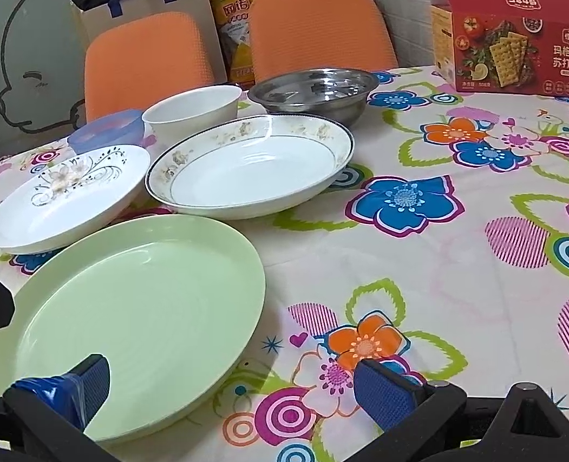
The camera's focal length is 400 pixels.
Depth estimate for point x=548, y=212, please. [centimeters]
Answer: I'd say 26.8 cm.
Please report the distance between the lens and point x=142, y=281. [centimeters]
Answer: Its depth is about 27.0 cm.
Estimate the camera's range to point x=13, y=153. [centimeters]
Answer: About 156.6 cm.
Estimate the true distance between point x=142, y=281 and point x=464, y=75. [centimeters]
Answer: roughly 48.1 cm
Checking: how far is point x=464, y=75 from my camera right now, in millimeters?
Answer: Roughly 488 mm.
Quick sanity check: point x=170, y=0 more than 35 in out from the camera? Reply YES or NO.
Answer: YES.
